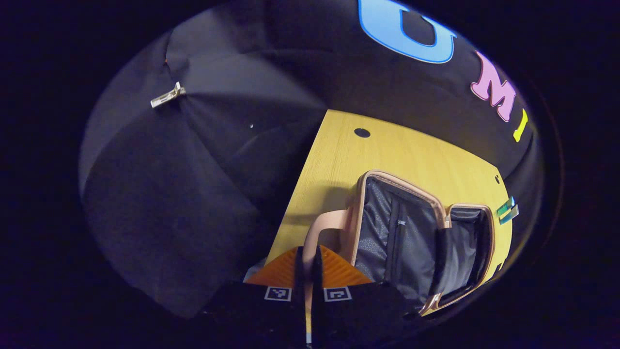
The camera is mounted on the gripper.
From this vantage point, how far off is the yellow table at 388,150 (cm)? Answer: ~43.2 centimetres.
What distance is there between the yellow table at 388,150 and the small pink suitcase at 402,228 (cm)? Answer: ~30.4 centimetres.
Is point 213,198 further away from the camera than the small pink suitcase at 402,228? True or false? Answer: True.
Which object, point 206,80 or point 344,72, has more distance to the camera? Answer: Point 344,72.
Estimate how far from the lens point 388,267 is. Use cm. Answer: ~16.9 centimetres.
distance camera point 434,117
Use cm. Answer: ~38.0 centimetres.
